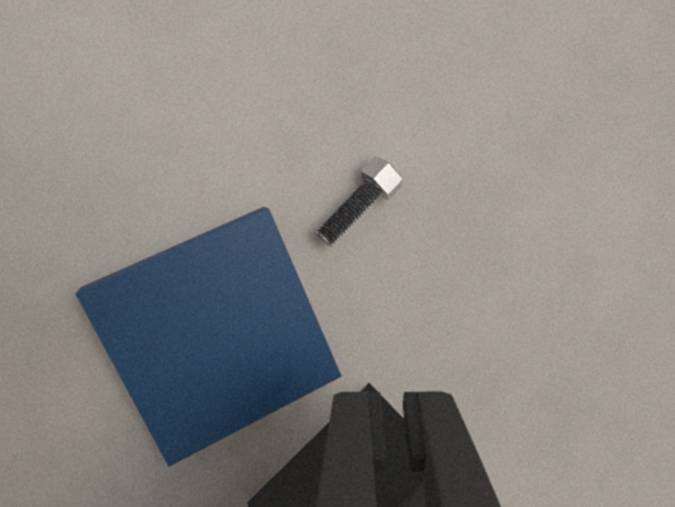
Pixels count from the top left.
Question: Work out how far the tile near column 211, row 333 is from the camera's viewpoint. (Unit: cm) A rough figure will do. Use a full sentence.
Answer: The estimated depth of the tile near column 211, row 333 from the camera is 13 cm.

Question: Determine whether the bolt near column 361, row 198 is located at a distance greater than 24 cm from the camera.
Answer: no

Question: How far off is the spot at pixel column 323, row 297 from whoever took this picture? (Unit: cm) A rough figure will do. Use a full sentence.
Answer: Judging by eye, the spot at pixel column 323, row 297 is 15 cm from the camera.

